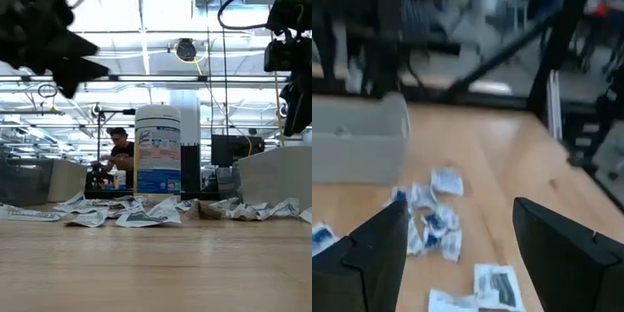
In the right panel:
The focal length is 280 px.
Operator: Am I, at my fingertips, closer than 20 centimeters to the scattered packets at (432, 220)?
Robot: No.
